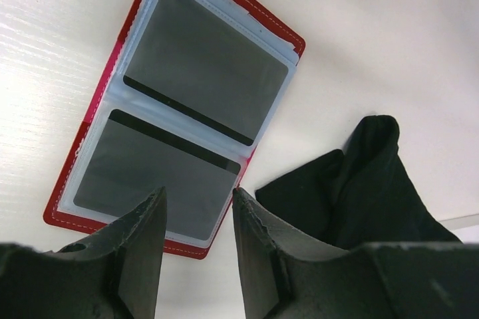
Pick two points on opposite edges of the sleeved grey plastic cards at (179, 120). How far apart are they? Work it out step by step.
Actual span ≈ 9.4 cm
Edge pixels: (104, 88), (251, 151)
Apparent span = √((251 − 104)² + (151 − 88)²) = 160 px
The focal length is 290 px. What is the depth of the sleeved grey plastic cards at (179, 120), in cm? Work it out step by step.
Distance from the camera = focal length × actual span / apparent span = 290 × 9.4 / 160 = 17.0 cm
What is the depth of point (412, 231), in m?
0.237
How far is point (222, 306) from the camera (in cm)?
21.6
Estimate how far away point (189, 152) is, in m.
0.165
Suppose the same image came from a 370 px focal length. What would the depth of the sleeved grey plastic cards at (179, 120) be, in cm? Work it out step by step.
Distance from the camera = focal length × actual span / apparent span = 370 × 9.4 / 160 = 21.7 cm
